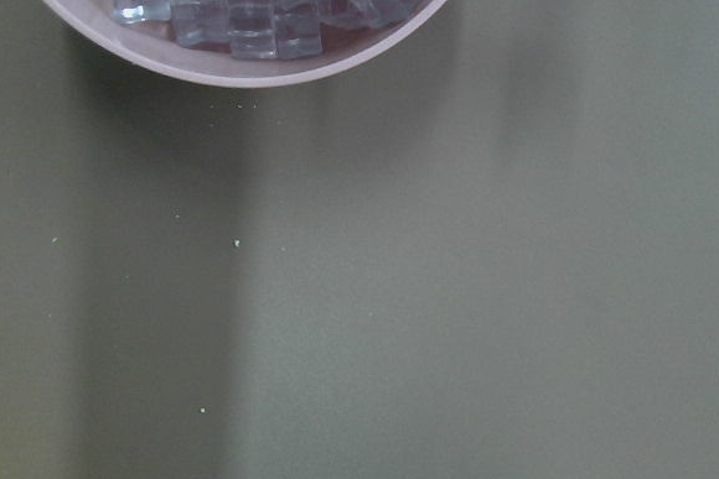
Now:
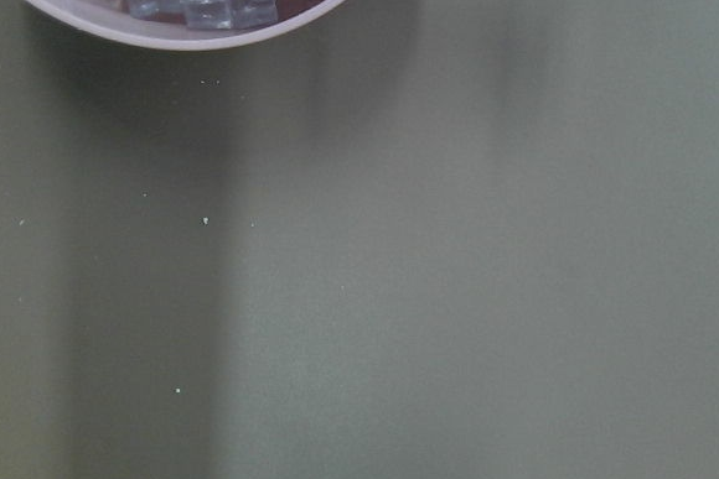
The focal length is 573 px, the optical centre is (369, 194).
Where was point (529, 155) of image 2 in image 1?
[559, 188]
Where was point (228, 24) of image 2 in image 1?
[273, 54]
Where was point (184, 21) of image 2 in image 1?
[228, 50]
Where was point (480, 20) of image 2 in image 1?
[515, 54]
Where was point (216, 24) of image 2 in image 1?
[260, 54]
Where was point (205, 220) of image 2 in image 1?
[236, 243]
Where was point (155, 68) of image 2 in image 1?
[191, 91]
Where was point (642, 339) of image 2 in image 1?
[663, 373]
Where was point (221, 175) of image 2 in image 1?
[253, 198]
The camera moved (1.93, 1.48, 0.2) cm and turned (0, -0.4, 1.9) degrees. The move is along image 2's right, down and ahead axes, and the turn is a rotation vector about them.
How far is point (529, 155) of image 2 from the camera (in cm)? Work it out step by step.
Match in image 1: (559, 188)
Lens distortion: small
With the camera's turn undone = (559, 188) rotated by (0, 0.4, -1.9) degrees = (563, 182)
Shift in x = 563 − 529 = 34 px
Pixels from centre = 563 − 369 = 194 px
Depth = (focal length × move right − pixels from centre × move ahead) ÷ shift = (573 × 1.93 − 194 × 0.2) ÷ 34 = (1105.89 − 38.8) ÷ 34 = 1067.09 ÷ 34 = 31.4 cm
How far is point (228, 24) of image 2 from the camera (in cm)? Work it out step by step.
Match in image 1: (273, 54)
Lens distortion: small
With the camera's turn undone = (273, 54) rotated by (0, 0.4, -1.9) degrees = (273, 57)
Shift in x = 273 − 228 = 45 px
Pixels from centre = 273 − 369 = -96 px
Depth = (focal length × move right − pixels from centre × move ahead) ÷ shift = (573 × 1.93 − (-96) × 0.2) ÷ 45 = (1105.89 − (-19.2)) ÷ 45 = 1125.09 ÷ 45 = 25.0 cm
